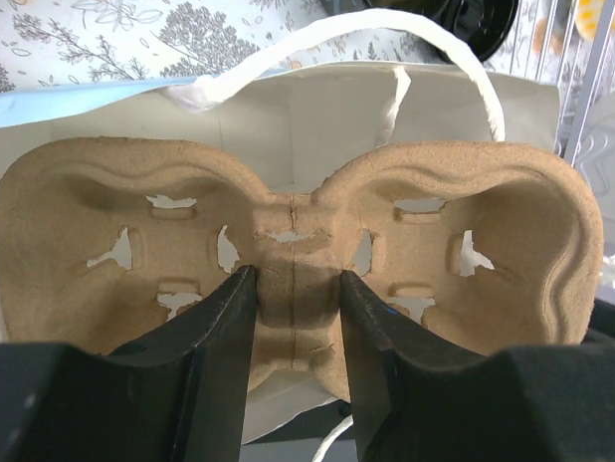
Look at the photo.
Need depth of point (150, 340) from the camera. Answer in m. 0.080 m
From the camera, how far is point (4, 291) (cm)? 13.2 cm
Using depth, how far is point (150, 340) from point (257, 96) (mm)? 136 mm
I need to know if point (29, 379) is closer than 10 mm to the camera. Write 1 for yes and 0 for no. 0
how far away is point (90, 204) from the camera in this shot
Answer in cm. 14.4 cm
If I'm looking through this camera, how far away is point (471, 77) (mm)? 168 mm
